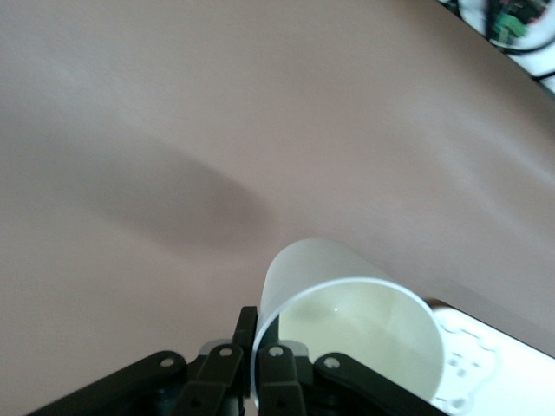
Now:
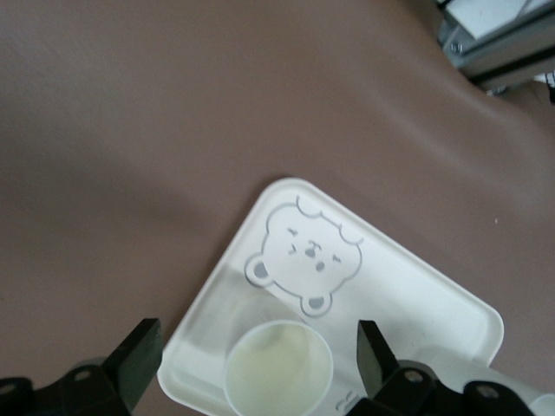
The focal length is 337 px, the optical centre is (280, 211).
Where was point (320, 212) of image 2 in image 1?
[462, 328]
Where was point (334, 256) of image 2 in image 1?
[473, 362]
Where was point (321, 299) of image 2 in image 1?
[461, 400]
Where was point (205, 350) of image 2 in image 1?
out of view
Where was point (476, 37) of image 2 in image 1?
out of view
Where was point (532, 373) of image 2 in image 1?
out of view
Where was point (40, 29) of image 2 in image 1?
[223, 209]
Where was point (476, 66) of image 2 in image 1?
out of view
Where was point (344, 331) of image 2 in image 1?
out of view
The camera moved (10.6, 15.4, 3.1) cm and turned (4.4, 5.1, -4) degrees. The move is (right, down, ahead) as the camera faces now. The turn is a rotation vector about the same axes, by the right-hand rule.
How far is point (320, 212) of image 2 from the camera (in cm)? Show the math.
Match in image 1: (462, 328)
Lens distortion: small
Without the rotation = (462, 328) rotated by (-4.4, -5.1, 4) degrees = (421, 364)
Disparity in y = 364 - 212 = 152 px
Pixels from centre = 364 - 211 = 153 px
Depth = (focal length * move down - pixels from centre * move ahead) / disparity = (337 * 15.4 - 153 * 3.1) / 152 = (5189.8 - 474.3) / 152 = 4715.5 / 152 = 31.0 cm
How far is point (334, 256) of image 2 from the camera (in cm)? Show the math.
Match in image 1: (473, 362)
Lens distortion: small
Without the rotation = (473, 362) rotated by (-4.4, -5.1, 4) degrees = (430, 399)
Disparity in y = 399 - 256 = 143 px
Pixels from centre = 399 - 211 = 188 px
Depth = (focal length * move down - pixels from centre * move ahead) / disparity = (337 * 15.4 - 188 * 3.1) / 143 = (5189.8 - 582.8) / 143 = 4607 / 143 = 32.2 cm
